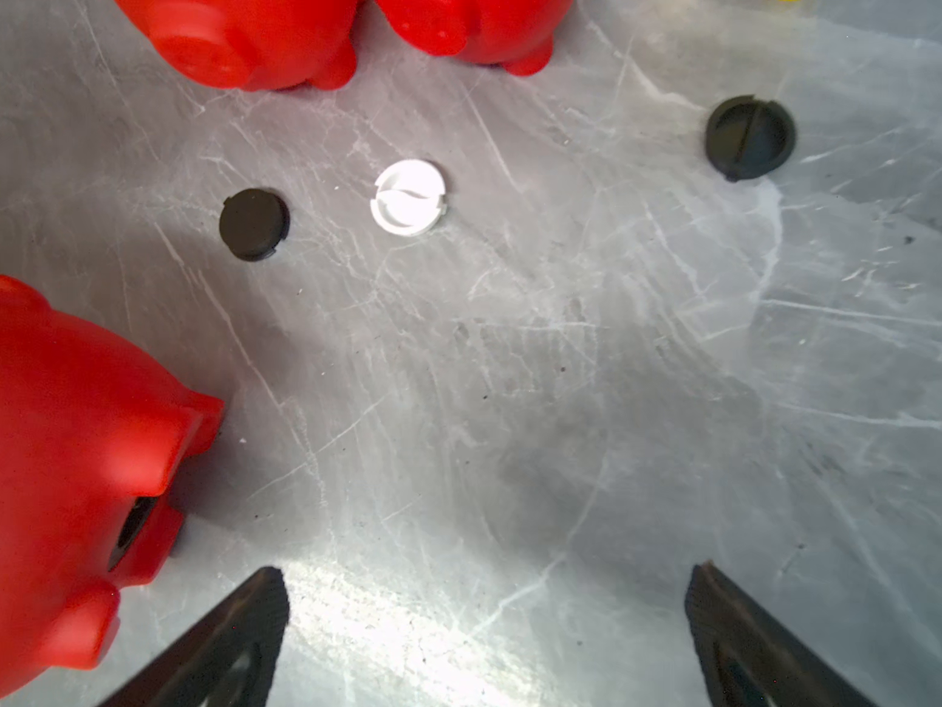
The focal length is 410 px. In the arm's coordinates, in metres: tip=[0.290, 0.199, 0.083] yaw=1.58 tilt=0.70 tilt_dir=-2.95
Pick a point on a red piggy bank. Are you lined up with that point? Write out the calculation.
Red piggy bank: pixel (59, 429)
Going straight down, the gripper lands at: (516, 534)
Offset right in the picture ≈ -0.129 m
Offset up in the picture ≈ 0.034 m
Picture right, in the arm's axes = (cos(yaw), sin(yaw)) = (cos(1.58), sin(1.58)) = (-0.009, 1.000)
Picture up, in the arm's axes = (-sin(yaw), cos(yaw)) = (-1.000, -0.009)
Move = offset right · picture right + offset up · picture up = -0.129 · (-0.009, 1.000) + 0.034 · (-1.000, -0.009) = (-0.033, -0.129) m
New position = tip + move = (0.290, 0.199) + (-0.033, -0.129) = (0.257, 0.070) m
Length of the move = √((-0.033)² + (-0.129)²) = 0.133 m
Lined up (within 0.02 m)? 0.133 ≥ 0.02, so no
